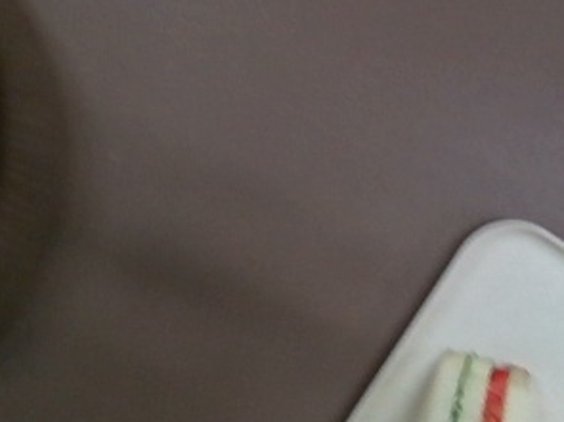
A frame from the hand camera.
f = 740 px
(1) Depth estimate for the spot at pixel (498, 58), please.
Solution: 15.8 in
(2) Is the spot at pixel (452, 411) more than 20 in from where the picture was taken?
Solution: no
(3) Let me know the depth of the spot at pixel (484, 316).
Solution: 15.9 in
